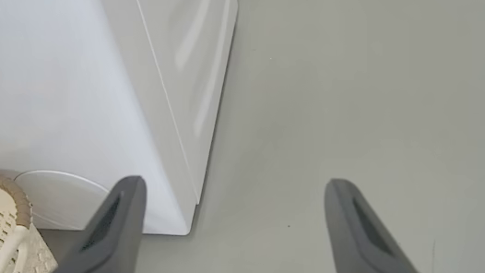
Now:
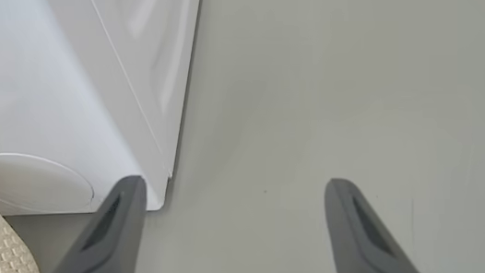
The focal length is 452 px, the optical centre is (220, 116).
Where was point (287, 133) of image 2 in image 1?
[313, 170]
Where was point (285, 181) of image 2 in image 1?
[309, 217]
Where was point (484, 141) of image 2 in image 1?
out of view
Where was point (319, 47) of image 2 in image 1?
[347, 88]
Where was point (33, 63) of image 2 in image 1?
[91, 91]
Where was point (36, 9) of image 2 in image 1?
[103, 45]
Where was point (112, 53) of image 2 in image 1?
[160, 86]
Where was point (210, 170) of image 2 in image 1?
[236, 200]
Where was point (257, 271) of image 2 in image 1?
out of view
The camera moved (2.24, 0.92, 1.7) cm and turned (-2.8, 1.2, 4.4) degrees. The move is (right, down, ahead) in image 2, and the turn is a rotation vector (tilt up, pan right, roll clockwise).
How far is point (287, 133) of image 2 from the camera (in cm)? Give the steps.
In image 1: (313, 170)
Lens distortion: small
Corrected for the turn = (313, 170) rotated by (2.8, -1.2, -4.4) degrees = (306, 141)
Parallax in x = 306 - 287 = 19 px
Pixels from centre = 306 - 220 = 86 px
Depth = (focal length · move right - pixels from centre · move ahead) / parallax = (452 · 2.24 - 86 · 1.7) / 19 = (1012.48 - 146.2) / 19 = 866.28 / 19 = 45.6 cm
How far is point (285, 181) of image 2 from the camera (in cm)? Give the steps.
In image 1: (309, 217)
Lens distortion: small
Corrected for the turn = (309, 217) rotated by (2.8, -1.2, -4.4) degrees = (305, 187)
Parallax in x = 305 - 285 = 20 px
Pixels from centre = 305 - 220 = 85 px
Depth = (focal length · move right - pixels from centre · move ahead) / parallax = (452 · 2.24 - 85 · 1.7) / 20 = (1012.48 - 144.5) / 20 = 867.98 / 20 = 43.4 cm
